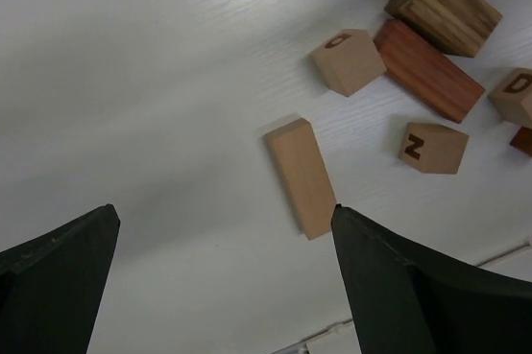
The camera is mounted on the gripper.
L/R of the tan block at 517,98 w.r.t. gripper = Right
L/R of the smaller cube at 348,60 w.r.t. gripper = Right
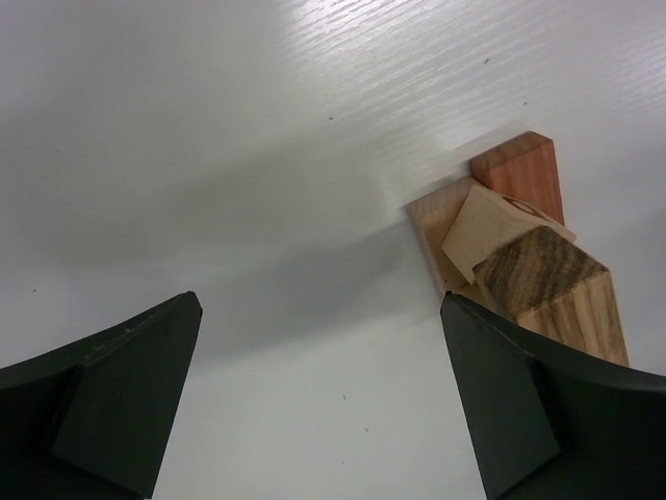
L/R of the reddish-brown block at 518,169 w.r.t. gripper = Right
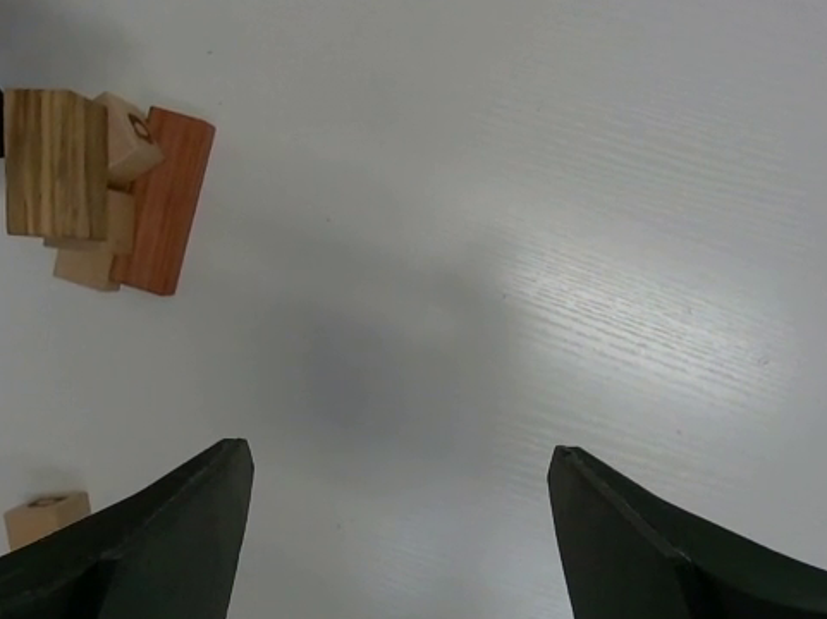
L/R of the tan cube at 45,514 w.r.t. gripper = Left
